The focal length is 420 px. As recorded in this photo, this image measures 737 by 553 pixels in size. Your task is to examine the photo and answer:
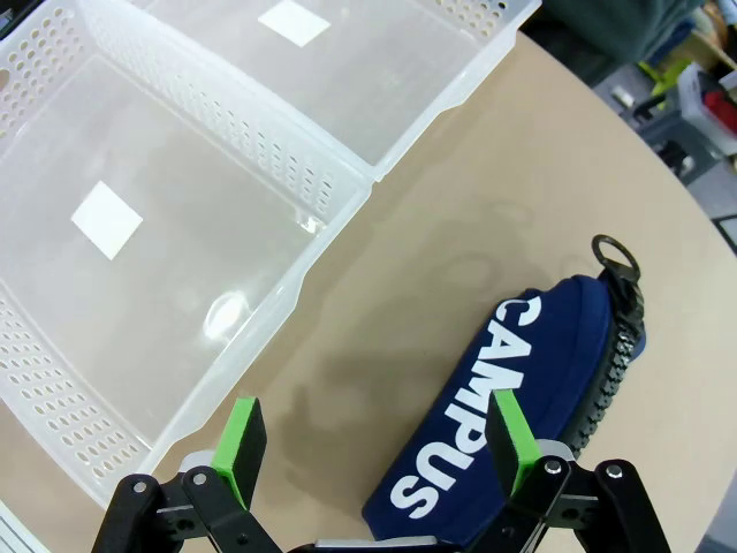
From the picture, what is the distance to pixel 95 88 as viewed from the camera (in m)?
0.253

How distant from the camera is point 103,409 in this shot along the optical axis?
0.222 metres

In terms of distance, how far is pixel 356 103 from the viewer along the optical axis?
0.281 meters

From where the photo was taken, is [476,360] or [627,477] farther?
[476,360]

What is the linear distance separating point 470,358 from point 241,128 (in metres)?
0.199

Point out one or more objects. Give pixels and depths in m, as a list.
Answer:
- navy pouch [557, 353]: 0.201 m

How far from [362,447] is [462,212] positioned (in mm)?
171

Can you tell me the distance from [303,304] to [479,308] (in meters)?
0.117

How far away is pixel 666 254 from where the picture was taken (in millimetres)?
313

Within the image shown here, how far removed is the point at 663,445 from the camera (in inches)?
11.23

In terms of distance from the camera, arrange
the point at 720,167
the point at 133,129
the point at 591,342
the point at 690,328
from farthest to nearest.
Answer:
1. the point at 720,167
2. the point at 690,328
3. the point at 133,129
4. the point at 591,342

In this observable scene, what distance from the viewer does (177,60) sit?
207mm

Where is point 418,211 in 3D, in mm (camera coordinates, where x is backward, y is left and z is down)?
(-278, -33, -48)

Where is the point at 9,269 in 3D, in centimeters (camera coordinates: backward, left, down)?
(-22.4, 26.4, -1.0)

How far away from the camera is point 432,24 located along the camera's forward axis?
30.4 cm

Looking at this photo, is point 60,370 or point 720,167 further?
point 720,167

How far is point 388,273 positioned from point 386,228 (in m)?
0.030

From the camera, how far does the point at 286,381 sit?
249mm
